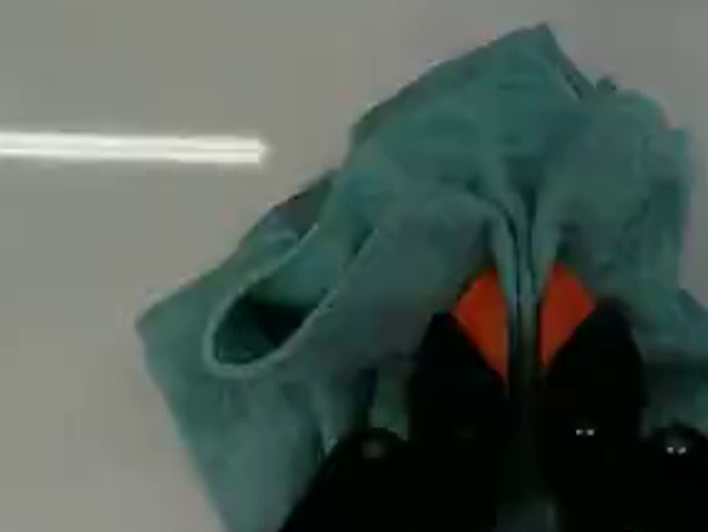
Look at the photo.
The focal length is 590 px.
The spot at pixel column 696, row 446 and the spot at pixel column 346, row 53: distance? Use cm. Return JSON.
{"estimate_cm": 21.1}

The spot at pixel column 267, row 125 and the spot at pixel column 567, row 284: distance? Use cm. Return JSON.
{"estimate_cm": 17.1}

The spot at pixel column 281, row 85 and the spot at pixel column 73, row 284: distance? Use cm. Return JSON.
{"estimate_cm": 11.2}

